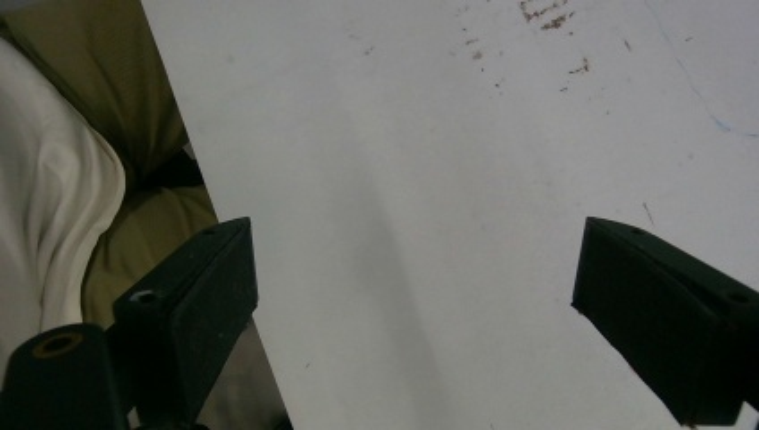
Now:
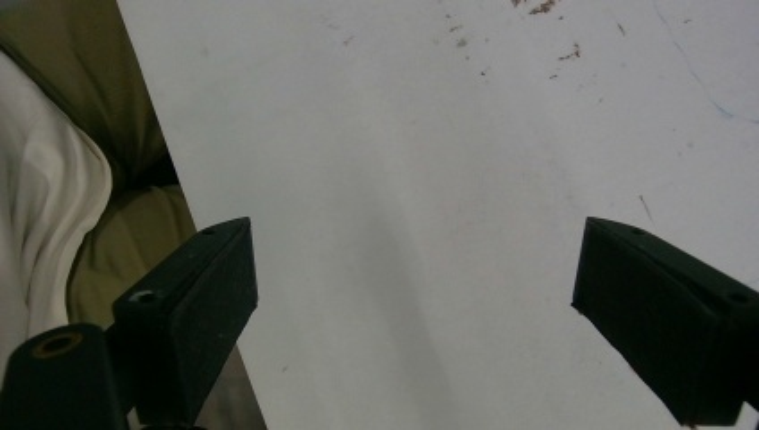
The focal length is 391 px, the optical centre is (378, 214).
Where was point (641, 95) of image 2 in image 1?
[646, 108]
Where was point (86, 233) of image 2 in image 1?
[101, 234]
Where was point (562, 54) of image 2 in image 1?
[572, 68]
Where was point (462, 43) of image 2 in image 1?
[478, 56]
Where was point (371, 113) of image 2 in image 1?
[390, 121]
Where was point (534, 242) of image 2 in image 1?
[545, 246]
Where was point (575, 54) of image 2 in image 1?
[584, 68]
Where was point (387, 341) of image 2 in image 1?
[406, 340]
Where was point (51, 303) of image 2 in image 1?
[64, 303]
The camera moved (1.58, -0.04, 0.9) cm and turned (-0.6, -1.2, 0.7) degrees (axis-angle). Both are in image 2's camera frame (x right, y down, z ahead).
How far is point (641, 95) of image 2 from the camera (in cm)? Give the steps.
Same point in image 1: (646, 108)
Lens distortion: small
With the camera's turn undone = (646, 108) rotated by (0.6, 1.2, -0.7) degrees = (658, 99)
Shift in x = 658 - 641 = 17 px
Pixels from centre = 658 - 378 = 280 px
Depth = (focal length * move right - pixels from centre * move ahead) / shift = (391 * 1.58 - 280 * 0.9) / 17 = (617.78 - 252) / 17 = 365.78 / 17 = 21.5 cm
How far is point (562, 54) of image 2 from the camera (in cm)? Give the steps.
Same point in image 1: (572, 68)
Lens distortion: small
With the camera's turn undone = (572, 68) rotated by (0.6, 1.2, -0.7) degrees = (581, 59)
Shift in x = 581 - 562 = 19 px
Pixels from centre = 581 - 378 = 203 px
Depth = (focal length * move right - pixels from centre * move ahead) / shift = (391 * 1.58 - 203 * 0.9) / 19 = (617.78 - 182.7) / 19 = 435.08 / 19 = 22.9 cm
